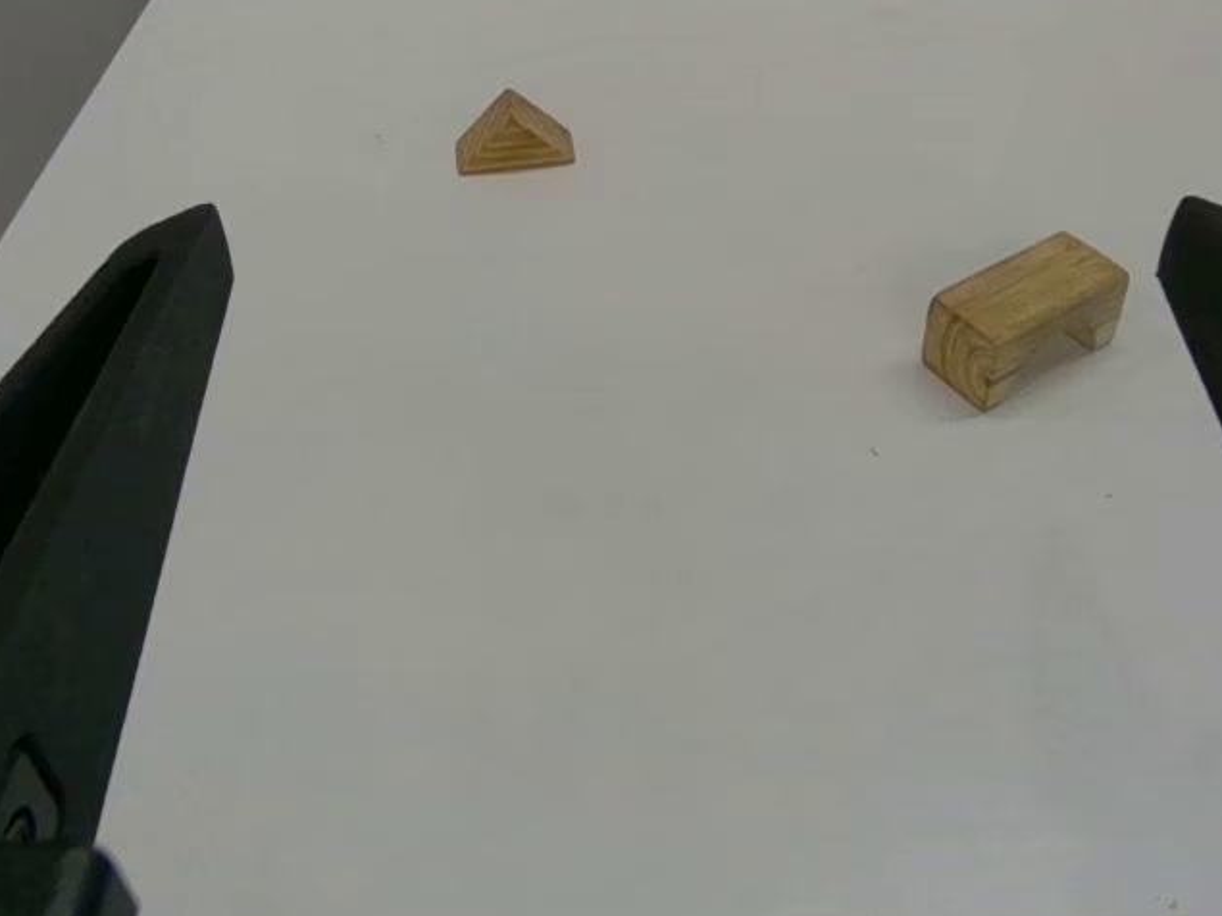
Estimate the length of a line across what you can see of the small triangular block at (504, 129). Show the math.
Real span ≈ 4.1 cm
Opposite edges: (461, 134), (560, 124)
Span in pixels = √((560 - 461)² + (134 - 124)²) = 100 px
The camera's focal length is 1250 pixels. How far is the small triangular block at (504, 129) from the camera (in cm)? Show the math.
Distance = focal length × real span / span in pixels = 1250 × 4.1 / 100 = 51.2 cm
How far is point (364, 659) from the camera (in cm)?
33.6
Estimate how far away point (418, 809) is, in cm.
30.3
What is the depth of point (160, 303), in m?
0.104
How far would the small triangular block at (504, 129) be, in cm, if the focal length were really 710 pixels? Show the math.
Distance = focal length × real span / span in pixels = 710 × 4.1 / 100 = 29.1 cm
